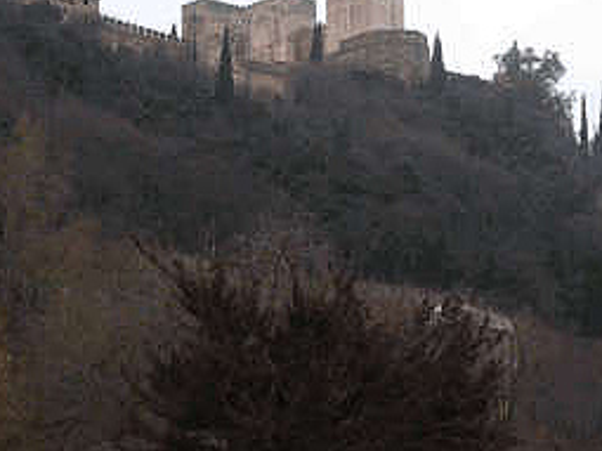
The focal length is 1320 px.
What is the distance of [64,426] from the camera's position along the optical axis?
2743 centimetres

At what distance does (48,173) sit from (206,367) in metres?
34.8

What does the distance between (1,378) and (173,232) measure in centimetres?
4119

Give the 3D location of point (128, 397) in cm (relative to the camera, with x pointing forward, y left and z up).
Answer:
(2707, 352, -351)

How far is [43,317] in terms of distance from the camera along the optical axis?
110ft

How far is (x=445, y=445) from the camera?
20.4 metres

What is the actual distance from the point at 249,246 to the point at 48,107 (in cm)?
4015

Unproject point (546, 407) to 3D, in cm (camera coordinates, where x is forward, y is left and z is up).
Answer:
(6474, -1172, -868)

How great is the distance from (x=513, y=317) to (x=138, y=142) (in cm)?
2320

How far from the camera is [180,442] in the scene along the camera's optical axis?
644 inches

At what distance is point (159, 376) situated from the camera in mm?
16440

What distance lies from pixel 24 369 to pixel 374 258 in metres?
47.5

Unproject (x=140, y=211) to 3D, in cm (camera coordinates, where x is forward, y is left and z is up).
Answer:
(6476, 788, 69)

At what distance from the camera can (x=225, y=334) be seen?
16085mm

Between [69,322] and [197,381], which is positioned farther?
[69,322]

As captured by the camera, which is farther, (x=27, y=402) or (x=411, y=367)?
(x=27, y=402)

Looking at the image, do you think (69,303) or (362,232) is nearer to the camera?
(69,303)

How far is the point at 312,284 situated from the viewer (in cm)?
2055

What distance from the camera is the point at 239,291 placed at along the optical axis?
17480 mm

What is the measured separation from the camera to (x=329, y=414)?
1619 cm

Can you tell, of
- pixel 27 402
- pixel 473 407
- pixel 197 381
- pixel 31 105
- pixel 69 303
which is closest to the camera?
pixel 197 381

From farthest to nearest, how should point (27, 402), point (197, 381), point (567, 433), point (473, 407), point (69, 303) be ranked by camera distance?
1. point (567, 433)
2. point (69, 303)
3. point (27, 402)
4. point (473, 407)
5. point (197, 381)

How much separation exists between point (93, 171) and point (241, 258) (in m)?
37.4
